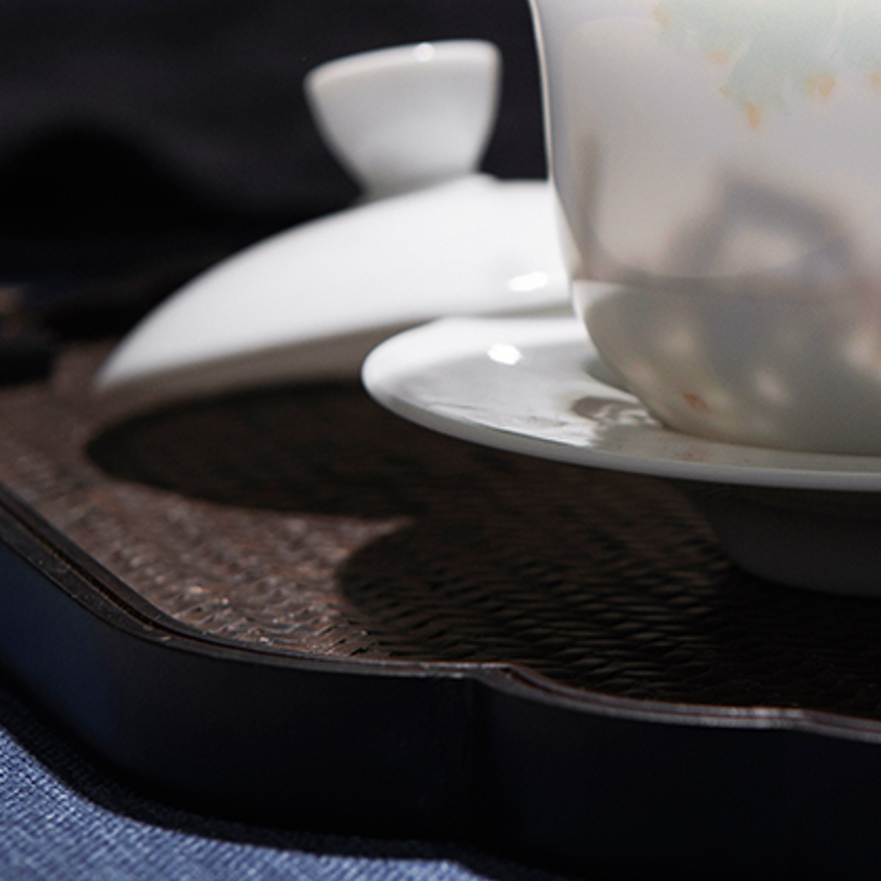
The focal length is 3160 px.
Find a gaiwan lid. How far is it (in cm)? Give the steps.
Position in the image: (369, 242)
Endpoints: (125, 402), (499, 91)
Size in pixels = sqrt((499 - 125)^2 + (402 - 91)^2) = 486 px
Actual size ≈ 6.1 cm
Depth = focal length * actual size / size in pixels = 3160 * 6.1 / 486 = 39.7 cm
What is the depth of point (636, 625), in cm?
32.6
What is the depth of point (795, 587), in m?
0.334
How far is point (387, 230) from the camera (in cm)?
40.0
